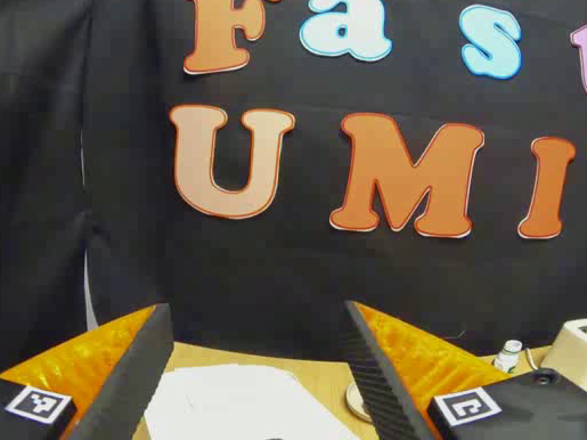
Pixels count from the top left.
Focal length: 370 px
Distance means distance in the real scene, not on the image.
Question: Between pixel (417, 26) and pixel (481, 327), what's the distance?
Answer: ~0.883 meters

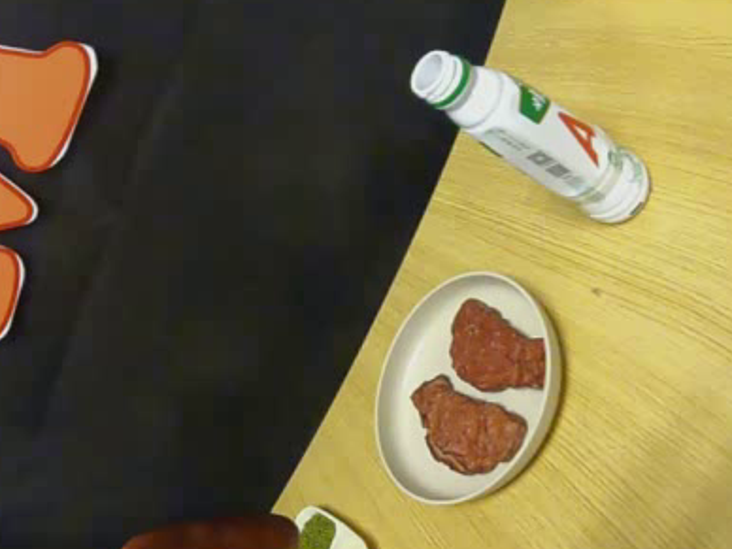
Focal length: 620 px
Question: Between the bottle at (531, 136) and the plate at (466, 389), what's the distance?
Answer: ~0.259 meters

